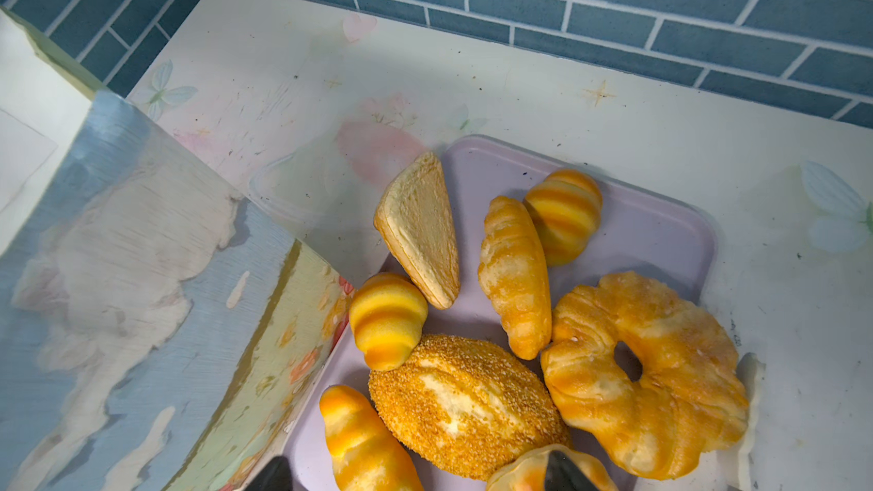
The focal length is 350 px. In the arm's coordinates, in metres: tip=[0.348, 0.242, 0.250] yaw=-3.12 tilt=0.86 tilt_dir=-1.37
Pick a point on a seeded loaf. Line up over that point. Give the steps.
Seeded loaf: pixel (460, 404)
Where the gripper would land: (458, 438)
Offset right in the picture ≈ 0.002 m
Offset up in the picture ≈ 0.022 m
Picture right, in the arm's axes = (cos(yaw), sin(yaw)) = (cos(-3.12), sin(-3.12)) = (-1.000, -0.022)
Picture up, in the arm's axes = (-sin(yaw), cos(yaw)) = (0.022, -1.000)
Move = offset right * picture right + offset up * picture up = 0.002 * (-1.000, -0.022) + 0.022 * (0.022, -1.000) = (-0.002, -0.022) m
Goal = tip + move = (0.348, 0.242) + (-0.002, -0.022) = (0.346, 0.220) m
Distance to move = sqrt((-0.002)^2 + (-0.022)^2) = 0.022 m
Already lined up (within 0.02 m)? 0.022 >= 0.02, so no
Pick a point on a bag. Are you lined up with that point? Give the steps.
Bag: pixel (123, 297)
Where the gripper would land: (458, 438)
Offset right in the picture ≈ -0.133 m
Offset up in the picture ≈ 0.061 m
Picture right, in the arm's axes = (cos(yaw), sin(yaw)) = (cos(-3.12), sin(-3.12)) = (-1.000, -0.022)
Picture up, in the arm's axes = (-sin(yaw), cos(yaw)) = (0.022, -1.000)
Move = offset right * picture right + offset up * picture up = -0.133 * (-1.000, -0.022) + 0.061 * (0.022, -1.000) = (0.134, -0.058) m
Goal = tip + move = (0.348, 0.242) + (0.134, -0.058) = (0.482, 0.184) m
Distance to move = sqrt(0.134^2 + (-0.058)^2) = 0.146 m
Lined up (within 0.02 m)? 0.146 >= 0.02, so no
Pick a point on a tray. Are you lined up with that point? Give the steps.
Tray: pixel (659, 238)
Where the gripper would land: (458, 438)
Offset right in the picture ≈ 0.192 m
Offset up in the picture ≈ 0.159 m
Picture right, in the arm's axes = (cos(yaw), sin(yaw)) = (cos(-3.12), sin(-3.12)) = (-1.000, -0.022)
Picture up, in the arm's axes = (-sin(yaw), cos(yaw)) = (0.022, -1.000)
Move = offset right * picture right + offset up * picture up = 0.192 * (-1.000, -0.022) + 0.159 * (0.022, -1.000) = (-0.189, -0.163) m
Goal = tip + move = (0.348, 0.242) + (-0.189, -0.163) = (0.159, 0.079) m
Distance to move = sqrt((-0.189)^2 + (-0.163)^2) = 0.250 m
Lined up (within 0.02 m)? 0.250 >= 0.02, so no
